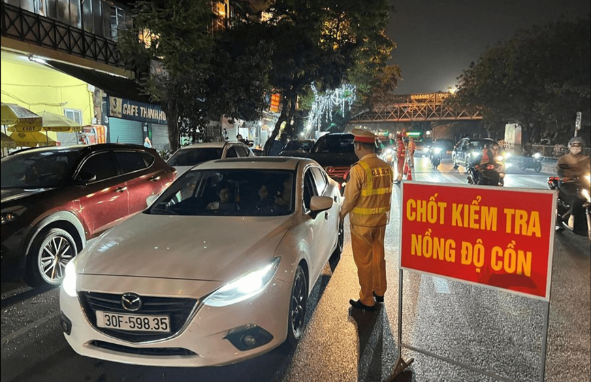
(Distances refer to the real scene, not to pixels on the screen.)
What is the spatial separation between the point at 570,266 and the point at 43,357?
6.58 metres

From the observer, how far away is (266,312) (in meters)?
3.07

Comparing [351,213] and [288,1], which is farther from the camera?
[288,1]

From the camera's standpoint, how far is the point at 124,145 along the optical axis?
714cm

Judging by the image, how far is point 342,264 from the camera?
6.09 meters

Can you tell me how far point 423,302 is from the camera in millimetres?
4715

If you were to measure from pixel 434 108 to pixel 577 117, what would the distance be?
2226 inches

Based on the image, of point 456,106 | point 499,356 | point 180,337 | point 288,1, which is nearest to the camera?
point 180,337

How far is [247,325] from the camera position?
9.78 feet

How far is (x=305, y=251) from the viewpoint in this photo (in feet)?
12.6

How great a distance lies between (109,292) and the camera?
116 inches

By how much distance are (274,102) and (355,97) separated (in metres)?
11.0

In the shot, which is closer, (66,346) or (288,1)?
(66,346)

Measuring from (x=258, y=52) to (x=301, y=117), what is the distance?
72.0 feet

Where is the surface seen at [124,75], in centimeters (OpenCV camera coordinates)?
(-711, -479, 1752)

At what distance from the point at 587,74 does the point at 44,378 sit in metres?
29.9

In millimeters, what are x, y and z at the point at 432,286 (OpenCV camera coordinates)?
(1710, 1193, 5258)

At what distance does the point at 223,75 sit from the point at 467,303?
13.0 meters

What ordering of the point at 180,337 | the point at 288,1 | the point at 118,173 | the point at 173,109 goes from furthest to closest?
the point at 288,1 → the point at 173,109 → the point at 118,173 → the point at 180,337

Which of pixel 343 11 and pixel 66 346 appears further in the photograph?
pixel 343 11

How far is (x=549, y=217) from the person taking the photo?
2.73 metres

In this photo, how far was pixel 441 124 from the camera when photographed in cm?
7944

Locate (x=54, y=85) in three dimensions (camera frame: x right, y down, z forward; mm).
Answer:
(-8154, -3587, 14289)
